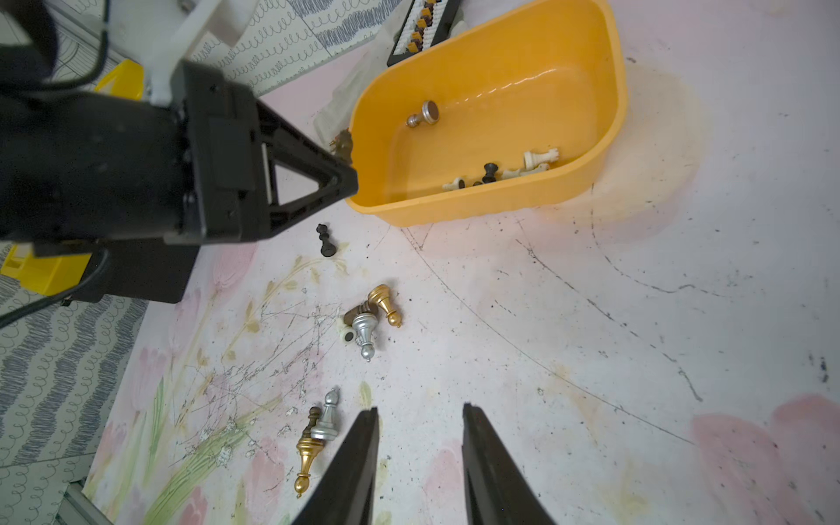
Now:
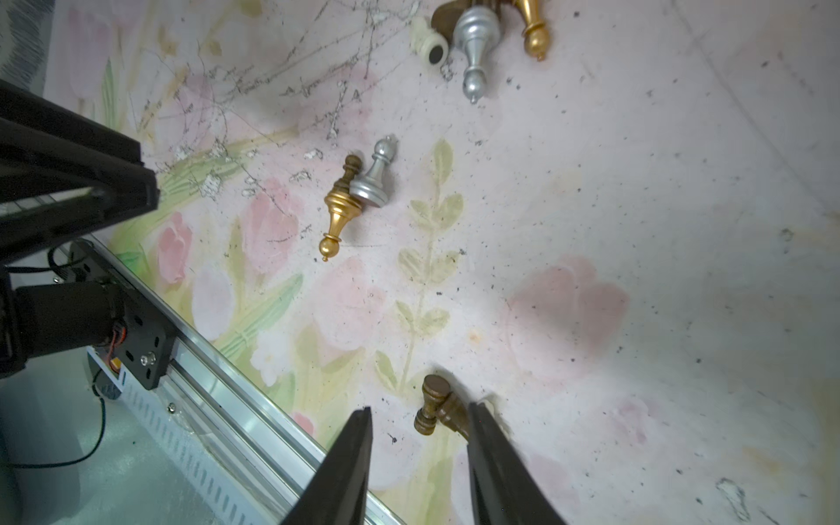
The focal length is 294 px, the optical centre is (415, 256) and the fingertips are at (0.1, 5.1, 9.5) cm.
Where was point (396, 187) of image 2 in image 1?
[343, 421]
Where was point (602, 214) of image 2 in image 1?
[454, 405]
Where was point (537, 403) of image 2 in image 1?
out of view
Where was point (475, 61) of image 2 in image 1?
[365, 339]
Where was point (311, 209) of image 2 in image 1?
[292, 454]
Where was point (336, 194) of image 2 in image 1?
[303, 440]
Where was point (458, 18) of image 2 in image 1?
[353, 320]
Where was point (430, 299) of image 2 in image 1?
[377, 505]
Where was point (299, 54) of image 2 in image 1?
[280, 348]
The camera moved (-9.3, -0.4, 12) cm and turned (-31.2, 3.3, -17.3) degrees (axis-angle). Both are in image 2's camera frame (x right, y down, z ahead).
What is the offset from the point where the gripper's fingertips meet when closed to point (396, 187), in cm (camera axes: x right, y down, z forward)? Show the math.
Match in image 1: (343, 421)
Lens distortion: small
Corrected for the turn = (343, 421) rotated by (31.2, -3.3, 17.3) degrees = (315, 222)
Disparity in x = 315 - 396 = -81 px
Pixels from centre = 315 - 415 = -100 px
Depth = (focal length · move right - pixels from centre · move ahead) / disparity = (294 · (-9.3) - (-100) · 12) / (-81) = (-2734.2 - (-1200)) / (-81) = -1534.2 / (-81) = 18.9 cm
Right of the camera ≈ -1.2 cm
Down from the camera ≈ -4.1 cm
Offset = (right, down, depth) - fingertips = (-1.2, -4.1, 18.9) - (0.1, 5.1, 9.5) = (-1.3, -9.2, 9.4) cm
Would closing now pinch that exact spot? no
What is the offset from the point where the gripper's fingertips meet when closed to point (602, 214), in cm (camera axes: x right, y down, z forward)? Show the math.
Match in image 1: (454, 405)
Lens distortion: small
Corrected for the turn = (454, 405) rotated by (31.2, -3.3, 17.3) degrees = (415, 237)
Disparity in x = 415 - 602 = -187 px
Pixels from centre = 415 - 415 = 0 px
Depth = (focal length · move right - pixels from centre · move ahead) / disparity = (294 · (-9.3) - 0 · 12) / (-187) = (-2734.2 - 0) / (-187) = -2734.2 / (-187) = 14.6 cm
Right of the camera = (x - centre x) · depth / focal length = (602 - 415) · 14.6 / 294 = 9.3 cm
Down from the camera = (y - centre y) · depth / focal length = (214 - 256) · 14.6 / 294 = -2.1 cm
Offset = (right, down, depth) - fingertips = (9.3, -2.1, 14.6) - (0.1, 5.1, 9.5) = (9.2, -7.2, 5.1) cm
Would closing now pinch that exact spot? no
